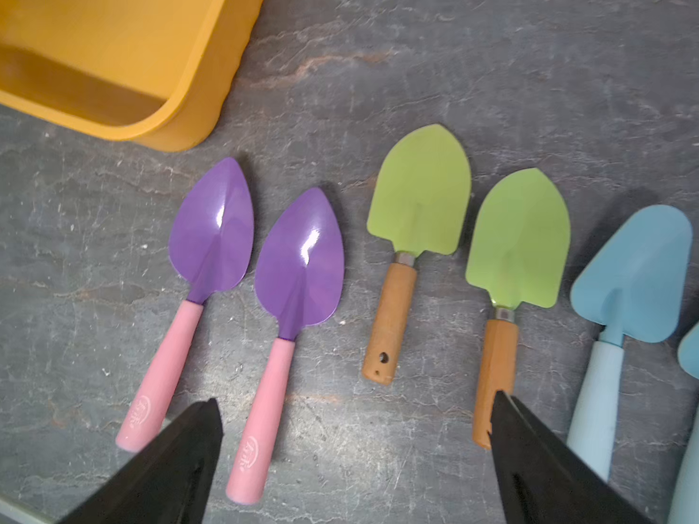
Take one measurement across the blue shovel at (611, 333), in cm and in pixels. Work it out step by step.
Real size ≈ 16.2 cm
Endpoints: (569, 428), (669, 206)
Size in pixels = √((669 − 569)² + (428 − 206)²) = 243 px
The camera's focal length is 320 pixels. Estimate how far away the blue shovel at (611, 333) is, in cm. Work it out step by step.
Depth = focal length × real size ÷ size in pixels = 320 × 16.2 ÷ 243 = 21.3 cm
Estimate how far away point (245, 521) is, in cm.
25.3
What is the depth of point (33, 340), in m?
0.279
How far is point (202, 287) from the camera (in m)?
0.265
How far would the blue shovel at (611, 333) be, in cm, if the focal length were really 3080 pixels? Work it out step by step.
Depth = focal length × real size ÷ size in pixels = 3080 × 16.2 ÷ 243 = 205.3 cm
